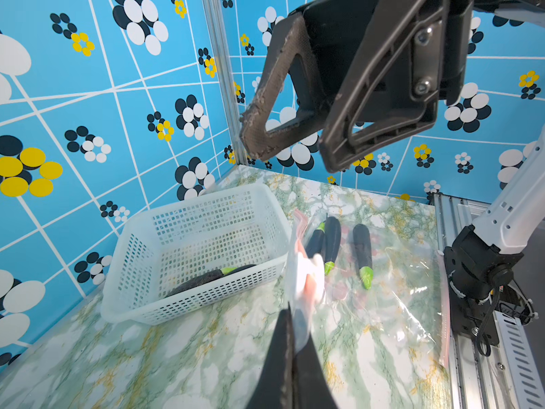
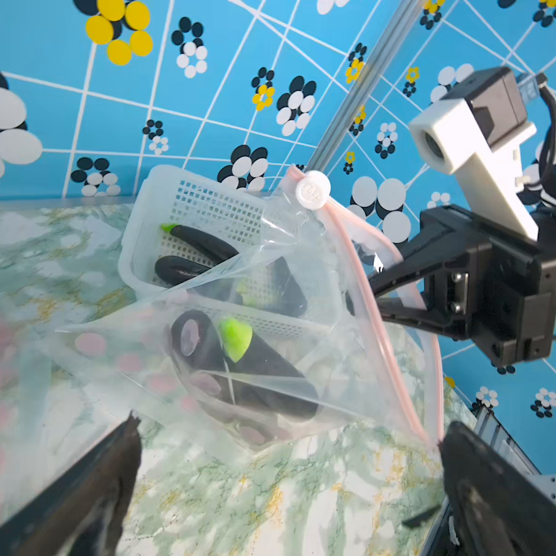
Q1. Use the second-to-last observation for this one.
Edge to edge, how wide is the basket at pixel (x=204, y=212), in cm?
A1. That'd be about 25.8 centimetres.

